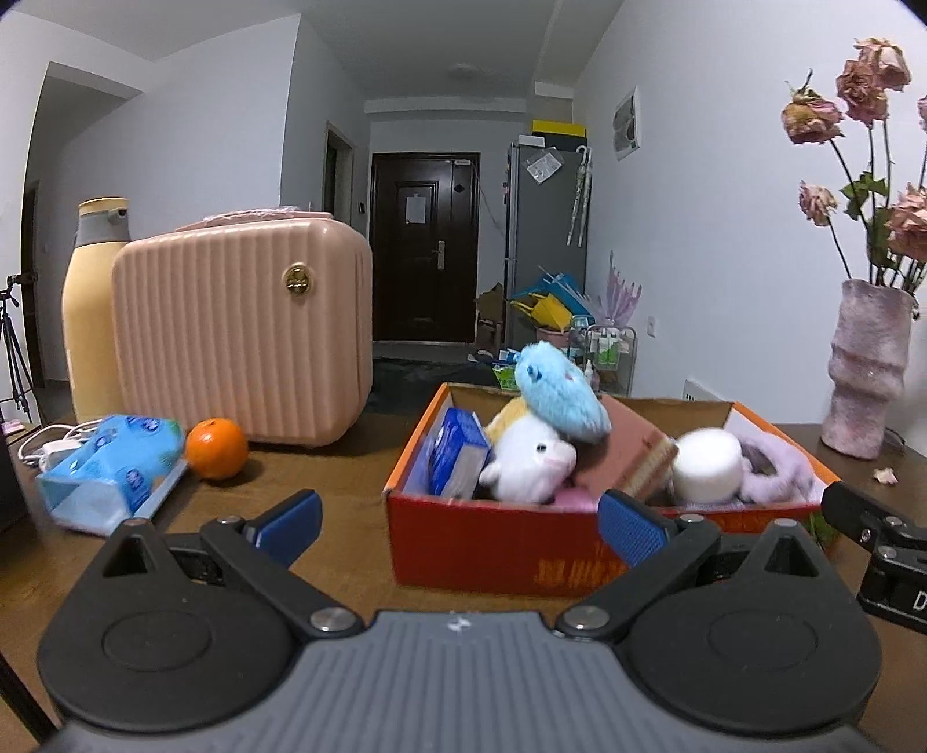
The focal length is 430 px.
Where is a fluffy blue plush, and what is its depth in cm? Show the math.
Position in the image: (560, 392)
Opposite edges: (518, 354), (603, 440)
Size in pixels = √((603 − 518)² + (440 − 354)²) = 121 px
Physical size ≈ 8.8 cm
Distance from the camera = focal length × physical size / size in pixels = 430 × 8.8 / 121 = 31.3 cm
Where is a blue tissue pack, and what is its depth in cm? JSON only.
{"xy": [454, 451], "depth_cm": 29.3}
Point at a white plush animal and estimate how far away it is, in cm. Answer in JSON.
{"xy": [530, 460], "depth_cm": 27.3}
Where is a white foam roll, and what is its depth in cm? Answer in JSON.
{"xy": [707, 465], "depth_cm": 28.0}
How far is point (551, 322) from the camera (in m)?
2.530
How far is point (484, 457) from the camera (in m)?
0.283
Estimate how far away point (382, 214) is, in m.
4.430
